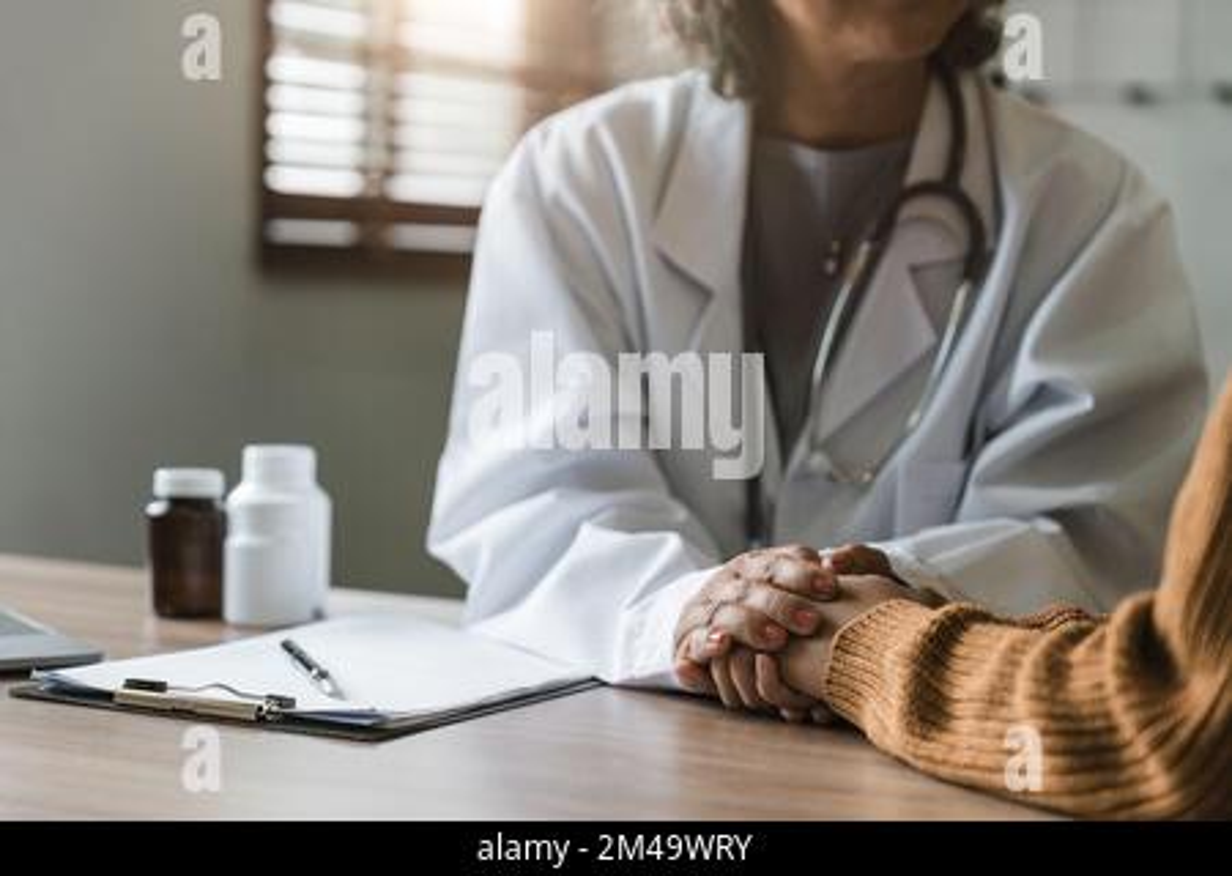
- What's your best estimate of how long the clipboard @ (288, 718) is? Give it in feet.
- It comes to about 1 foot.
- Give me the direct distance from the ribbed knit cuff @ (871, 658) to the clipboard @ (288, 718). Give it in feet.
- That's roughly 1 foot.
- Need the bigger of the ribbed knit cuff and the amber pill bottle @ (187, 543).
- The amber pill bottle is the larger one.
